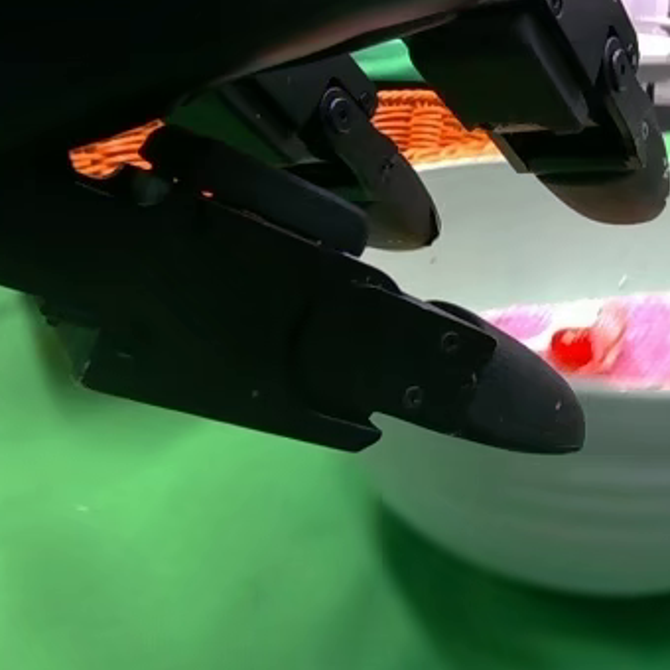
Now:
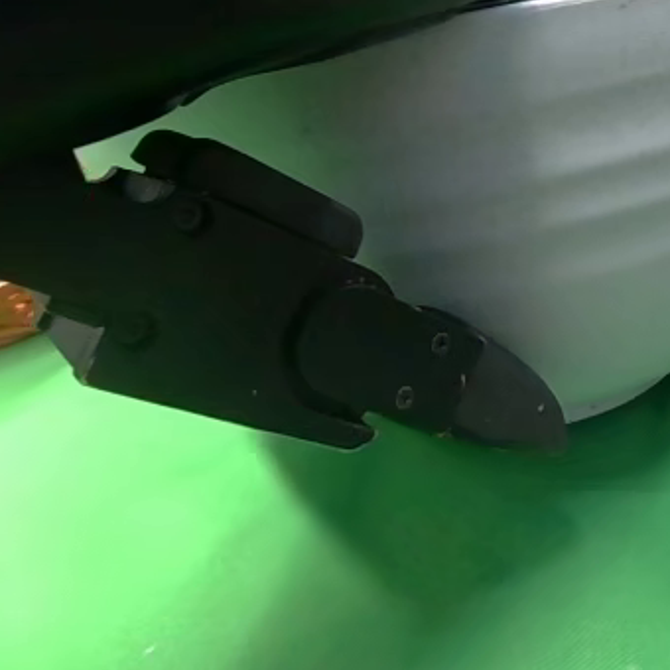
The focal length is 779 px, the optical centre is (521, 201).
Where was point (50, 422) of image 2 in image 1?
[211, 459]
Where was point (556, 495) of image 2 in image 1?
[612, 607]
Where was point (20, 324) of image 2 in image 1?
hidden
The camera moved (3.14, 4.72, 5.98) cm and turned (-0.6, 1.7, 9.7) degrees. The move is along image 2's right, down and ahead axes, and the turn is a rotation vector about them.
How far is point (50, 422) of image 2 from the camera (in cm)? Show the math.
Same point in image 1: (211, 459)
Lens distortion: too large to triangulate
Depth ~ 22.4 cm
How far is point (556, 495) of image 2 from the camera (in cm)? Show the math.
Same point in image 1: (612, 607)
Lens distortion: small
Corrected for the turn = (612, 607) rotated by (0.6, -1.7, -9.7) degrees = (654, 576)
Parallax in x = 654 - 556 = 98 px
Pixels from centre = 654 - 521 = 133 px
Depth = (focal length * move right - pixels from centre * move ahead) / parallax = (779 * 3.14 - 133 * 5.98) / 98 = (2446.06 - 795.34) / 98 = 1650.72 / 98 = 16.8 cm
